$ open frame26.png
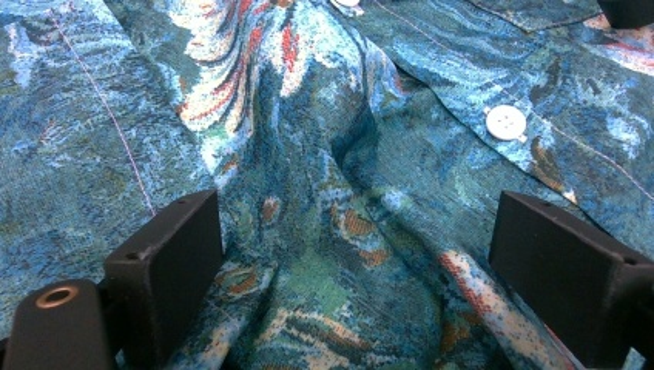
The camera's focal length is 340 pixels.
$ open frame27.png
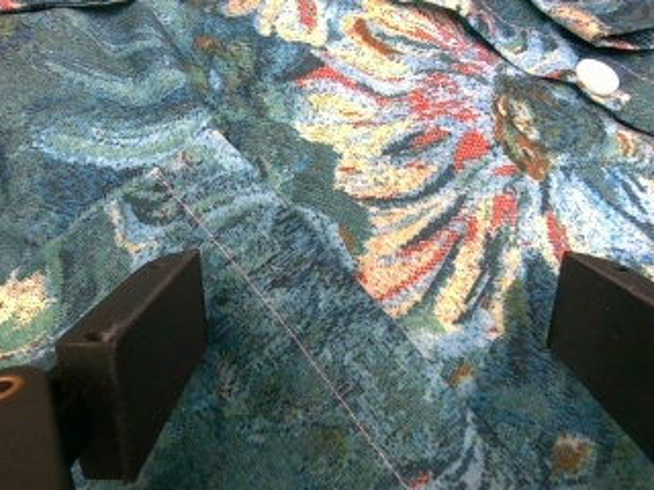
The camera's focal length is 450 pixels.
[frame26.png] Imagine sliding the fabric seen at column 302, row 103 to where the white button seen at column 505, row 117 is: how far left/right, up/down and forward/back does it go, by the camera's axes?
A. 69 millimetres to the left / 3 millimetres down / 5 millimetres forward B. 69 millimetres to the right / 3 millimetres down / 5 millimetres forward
B
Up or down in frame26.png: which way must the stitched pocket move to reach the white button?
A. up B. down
B
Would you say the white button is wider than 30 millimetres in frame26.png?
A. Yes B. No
B
